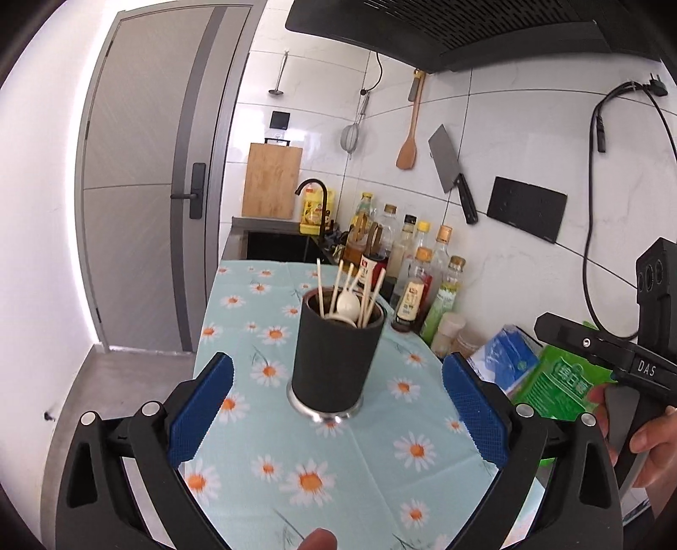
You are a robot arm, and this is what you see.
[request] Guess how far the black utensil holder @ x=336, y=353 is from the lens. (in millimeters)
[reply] 293
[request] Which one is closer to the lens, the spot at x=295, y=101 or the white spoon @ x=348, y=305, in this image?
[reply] white spoon @ x=348, y=305
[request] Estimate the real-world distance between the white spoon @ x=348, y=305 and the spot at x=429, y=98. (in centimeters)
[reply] 70.0
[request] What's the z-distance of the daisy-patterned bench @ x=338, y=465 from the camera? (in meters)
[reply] 0.272
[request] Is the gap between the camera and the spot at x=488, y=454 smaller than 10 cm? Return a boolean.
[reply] True
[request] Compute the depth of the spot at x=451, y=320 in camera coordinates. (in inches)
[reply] 19.6
